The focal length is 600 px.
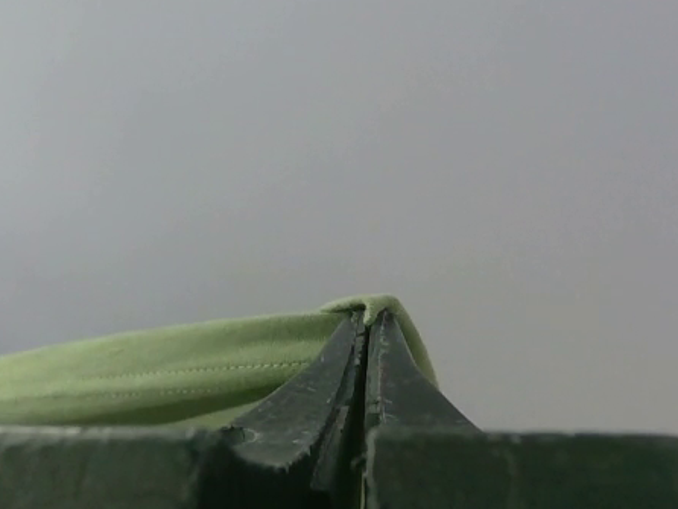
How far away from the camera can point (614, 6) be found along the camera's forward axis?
37.8 cm

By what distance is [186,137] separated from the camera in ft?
1.713

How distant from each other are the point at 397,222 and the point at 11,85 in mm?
367

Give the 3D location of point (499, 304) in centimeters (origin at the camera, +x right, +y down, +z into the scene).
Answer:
(13.5, 4.2, 49.4)

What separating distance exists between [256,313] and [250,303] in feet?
0.038

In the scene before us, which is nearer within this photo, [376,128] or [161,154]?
[376,128]

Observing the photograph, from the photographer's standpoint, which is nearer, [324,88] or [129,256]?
[324,88]

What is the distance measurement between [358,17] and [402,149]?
102 millimetres

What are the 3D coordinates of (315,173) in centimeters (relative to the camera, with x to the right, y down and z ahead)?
(-1.9, -6.7, 49.8)

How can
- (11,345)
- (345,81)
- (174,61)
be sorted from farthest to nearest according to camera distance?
1. (11,345)
2. (174,61)
3. (345,81)

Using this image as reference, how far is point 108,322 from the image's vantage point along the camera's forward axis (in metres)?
0.646

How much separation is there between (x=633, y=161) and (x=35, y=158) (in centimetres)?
52.4

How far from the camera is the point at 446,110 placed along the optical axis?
442 mm

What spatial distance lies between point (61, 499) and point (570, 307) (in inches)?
19.20

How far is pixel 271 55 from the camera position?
46.7 centimetres

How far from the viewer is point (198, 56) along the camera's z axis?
1.598ft

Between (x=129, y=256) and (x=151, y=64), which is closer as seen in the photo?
(x=151, y=64)

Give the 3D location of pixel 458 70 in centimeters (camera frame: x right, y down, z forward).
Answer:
(8.7, -13.4, 42.7)

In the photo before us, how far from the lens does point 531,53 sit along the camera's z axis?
40.6 cm

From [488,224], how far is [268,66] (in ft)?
0.698

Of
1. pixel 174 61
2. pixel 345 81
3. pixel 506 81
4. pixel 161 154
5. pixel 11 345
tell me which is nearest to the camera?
pixel 506 81

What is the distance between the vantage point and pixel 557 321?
483 millimetres

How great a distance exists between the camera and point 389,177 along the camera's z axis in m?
0.479
